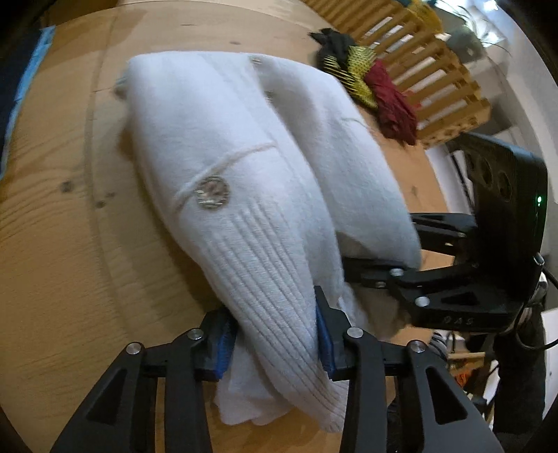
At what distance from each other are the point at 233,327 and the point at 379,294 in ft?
0.320

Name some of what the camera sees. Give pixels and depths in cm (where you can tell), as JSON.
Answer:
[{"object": "desk", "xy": [52, 244]}, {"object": "white cardigan", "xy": [244, 167], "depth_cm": 8.0}]

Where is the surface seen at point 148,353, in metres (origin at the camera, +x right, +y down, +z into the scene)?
(-0.050, 0.046, 0.064)

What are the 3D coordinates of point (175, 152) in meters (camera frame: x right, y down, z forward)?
(-0.042, -0.035, 0.078)

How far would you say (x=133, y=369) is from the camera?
0.051m

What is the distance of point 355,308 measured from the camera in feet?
0.455

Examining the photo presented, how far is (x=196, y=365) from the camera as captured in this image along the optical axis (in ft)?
0.205

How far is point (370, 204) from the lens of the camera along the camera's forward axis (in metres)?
0.120

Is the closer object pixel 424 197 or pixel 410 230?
pixel 410 230

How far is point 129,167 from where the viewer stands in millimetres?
100

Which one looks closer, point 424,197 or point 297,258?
point 297,258

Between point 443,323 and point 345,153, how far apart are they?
0.118m

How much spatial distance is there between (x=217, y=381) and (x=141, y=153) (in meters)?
0.105

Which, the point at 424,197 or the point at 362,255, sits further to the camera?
the point at 424,197

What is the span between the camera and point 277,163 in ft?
0.294

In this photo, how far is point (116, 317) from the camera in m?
0.082

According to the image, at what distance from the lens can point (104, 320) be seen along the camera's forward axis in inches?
3.06

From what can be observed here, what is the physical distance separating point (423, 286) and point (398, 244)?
0.032 meters
